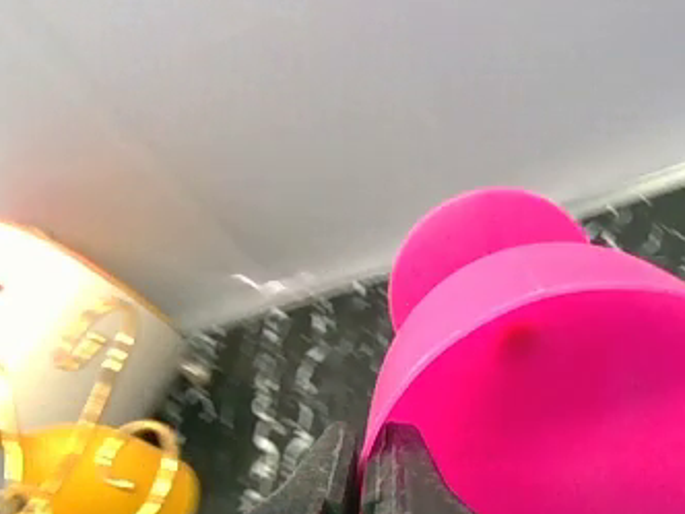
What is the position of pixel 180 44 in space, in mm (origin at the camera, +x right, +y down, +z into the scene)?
(-135, -177, 720)

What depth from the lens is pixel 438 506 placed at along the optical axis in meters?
0.10

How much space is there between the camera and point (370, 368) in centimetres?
77.6

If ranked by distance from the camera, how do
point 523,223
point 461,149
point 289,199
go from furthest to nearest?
point 289,199 → point 461,149 → point 523,223

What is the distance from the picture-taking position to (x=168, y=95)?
0.76m

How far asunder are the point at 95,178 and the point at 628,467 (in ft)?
2.46

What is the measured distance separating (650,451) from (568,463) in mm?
20

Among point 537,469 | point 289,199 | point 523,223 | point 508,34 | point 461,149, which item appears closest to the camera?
point 537,469

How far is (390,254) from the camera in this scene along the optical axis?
85.5 cm

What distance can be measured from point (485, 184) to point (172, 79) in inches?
11.80

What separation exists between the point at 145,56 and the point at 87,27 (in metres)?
0.05

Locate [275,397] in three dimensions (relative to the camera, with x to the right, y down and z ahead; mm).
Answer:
(-67, 144, 825)

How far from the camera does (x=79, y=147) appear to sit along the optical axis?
81.8 centimetres

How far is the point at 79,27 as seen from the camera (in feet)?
2.36

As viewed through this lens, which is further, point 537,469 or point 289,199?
point 289,199

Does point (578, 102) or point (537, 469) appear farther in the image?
point (578, 102)

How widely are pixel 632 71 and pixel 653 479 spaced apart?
569 mm

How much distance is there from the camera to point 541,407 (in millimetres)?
187

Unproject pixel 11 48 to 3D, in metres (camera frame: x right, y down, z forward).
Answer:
(-0.283, -0.177, 0.744)

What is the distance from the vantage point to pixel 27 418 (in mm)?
734

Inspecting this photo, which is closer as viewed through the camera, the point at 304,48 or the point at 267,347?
the point at 304,48

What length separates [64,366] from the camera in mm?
750

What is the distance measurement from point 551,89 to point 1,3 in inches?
18.15
